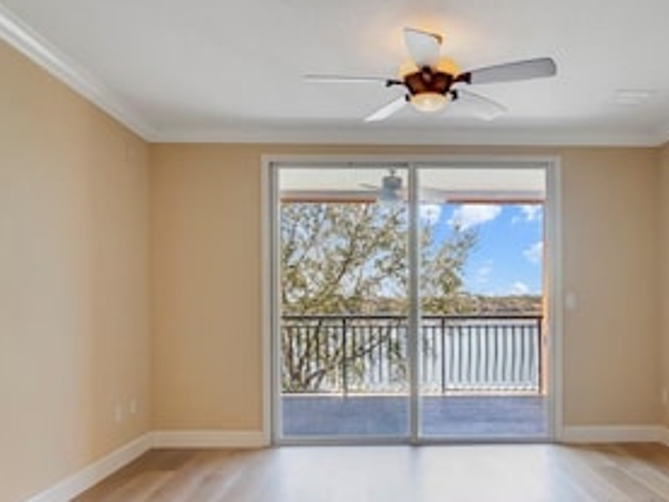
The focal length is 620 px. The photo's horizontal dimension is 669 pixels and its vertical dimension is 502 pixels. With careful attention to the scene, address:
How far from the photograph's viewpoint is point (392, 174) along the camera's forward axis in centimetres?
527

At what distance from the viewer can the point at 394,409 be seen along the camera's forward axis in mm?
6159

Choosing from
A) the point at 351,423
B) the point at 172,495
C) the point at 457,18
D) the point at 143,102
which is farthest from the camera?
the point at 351,423

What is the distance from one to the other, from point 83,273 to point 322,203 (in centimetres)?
217

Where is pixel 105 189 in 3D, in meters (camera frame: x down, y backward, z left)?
(-0.39, -4.48, 1.50)

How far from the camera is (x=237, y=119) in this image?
494 centimetres

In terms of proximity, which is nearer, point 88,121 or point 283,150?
point 88,121

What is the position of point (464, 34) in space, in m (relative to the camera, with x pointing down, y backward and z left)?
(-1.11, -3.24, -0.70)

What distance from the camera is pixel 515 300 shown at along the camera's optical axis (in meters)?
5.71

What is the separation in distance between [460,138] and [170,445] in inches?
135

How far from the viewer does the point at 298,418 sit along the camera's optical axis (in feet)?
19.5

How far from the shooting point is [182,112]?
15.9 feet

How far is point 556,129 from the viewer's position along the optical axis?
4897 millimetres

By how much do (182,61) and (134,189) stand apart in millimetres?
1440

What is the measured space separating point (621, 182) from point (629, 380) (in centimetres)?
168

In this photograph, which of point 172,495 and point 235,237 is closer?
point 172,495

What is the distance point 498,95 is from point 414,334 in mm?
1995

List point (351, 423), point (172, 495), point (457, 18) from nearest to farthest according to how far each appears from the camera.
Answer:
point (457, 18), point (172, 495), point (351, 423)

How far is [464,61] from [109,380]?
3.14 metres

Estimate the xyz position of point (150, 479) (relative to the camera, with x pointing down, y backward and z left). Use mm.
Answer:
(1547, -4195, 1195)

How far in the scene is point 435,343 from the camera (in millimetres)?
6254

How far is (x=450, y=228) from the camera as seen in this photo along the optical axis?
17.2 ft
